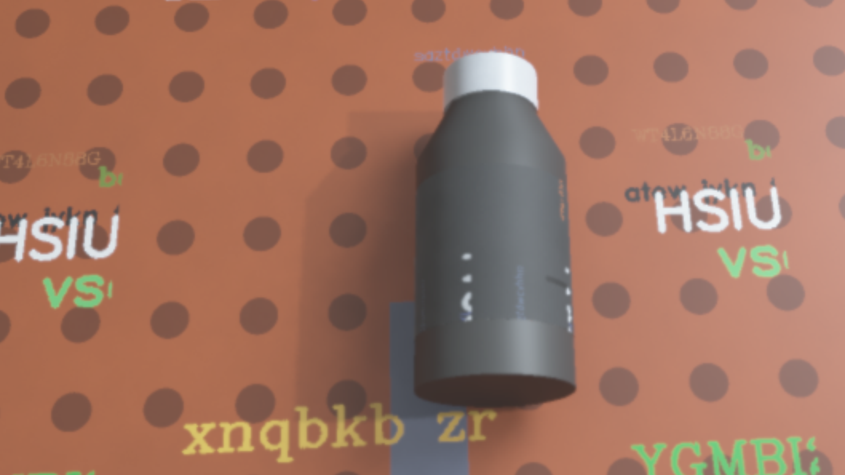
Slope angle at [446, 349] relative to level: 34 degrees
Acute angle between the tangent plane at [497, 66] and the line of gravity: 80 degrees
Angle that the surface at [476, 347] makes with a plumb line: 78 degrees
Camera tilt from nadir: 22 degrees
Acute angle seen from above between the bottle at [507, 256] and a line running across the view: 89 degrees
